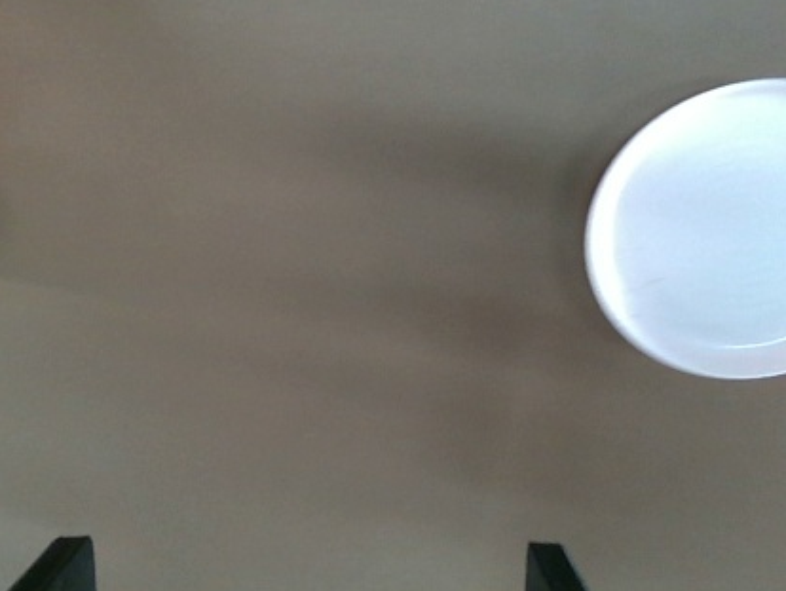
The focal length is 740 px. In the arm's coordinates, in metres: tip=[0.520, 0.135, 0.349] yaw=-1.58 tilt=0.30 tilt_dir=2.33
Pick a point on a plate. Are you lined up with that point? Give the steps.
Plate: at (760, 232)
Going straight down, the gripper lands at: (459, 215)
Error right in the picture ≈ 0.185 m
Error up in the picture ≈ -0.001 m
Picture right, in the arm's axes = (cos(yaw), sin(yaw)) = (cos(-1.58), sin(-1.58)) = (-0.009, -1.000)
Picture up, in the arm's axes = (-sin(yaw), cos(yaw)) = (1.000, -0.009)
Move = error right × picture right + error up × picture up = 0.185 × (-0.009, -1.000) + (-0.001) × (1.000, -0.009) = (-0.003, -0.185) m
Goal = tip + move = (0.520, 0.135) + (-0.003, -0.185) = (0.517, -0.050) m
Distance to move = √((-0.003)² + (-0.185)²) = 0.185 m
Lined up (within 0.02 m)? 0.185 ≥ 0.02, so no
